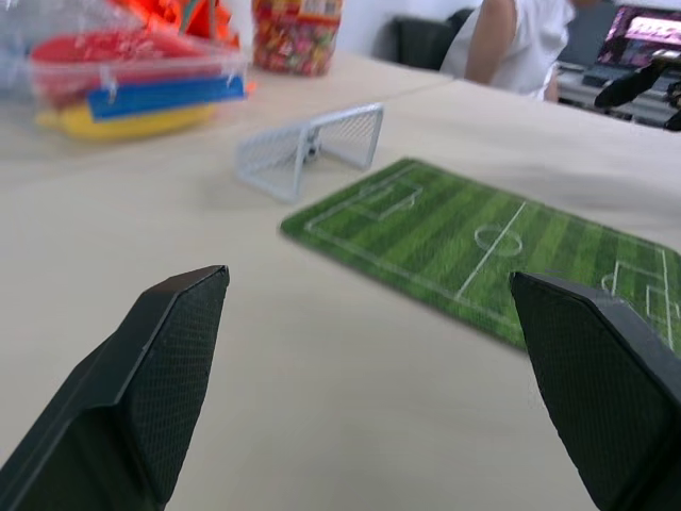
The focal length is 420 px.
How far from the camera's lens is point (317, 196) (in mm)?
309

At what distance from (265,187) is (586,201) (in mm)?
279

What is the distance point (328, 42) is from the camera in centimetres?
65.4

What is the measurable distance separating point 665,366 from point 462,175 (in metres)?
0.34

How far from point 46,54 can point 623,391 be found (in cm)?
40.8

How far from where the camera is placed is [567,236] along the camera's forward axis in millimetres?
305

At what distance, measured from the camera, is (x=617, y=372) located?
0.07m

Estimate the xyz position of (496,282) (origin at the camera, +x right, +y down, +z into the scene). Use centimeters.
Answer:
(9.0, 1.5, 24.2)

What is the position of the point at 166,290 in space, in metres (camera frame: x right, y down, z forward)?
(-0.031, 0.006, 0.076)

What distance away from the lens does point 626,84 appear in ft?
1.26

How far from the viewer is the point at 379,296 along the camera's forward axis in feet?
0.73

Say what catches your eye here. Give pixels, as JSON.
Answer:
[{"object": "seated person", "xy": [511, 44]}]

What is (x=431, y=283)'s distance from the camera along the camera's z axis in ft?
0.77

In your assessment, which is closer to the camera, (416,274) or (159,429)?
(159,429)

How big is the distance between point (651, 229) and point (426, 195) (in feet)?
0.61

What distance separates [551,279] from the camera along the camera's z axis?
3.63 inches

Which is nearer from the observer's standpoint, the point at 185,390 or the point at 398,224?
the point at 185,390

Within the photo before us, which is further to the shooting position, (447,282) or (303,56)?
(303,56)
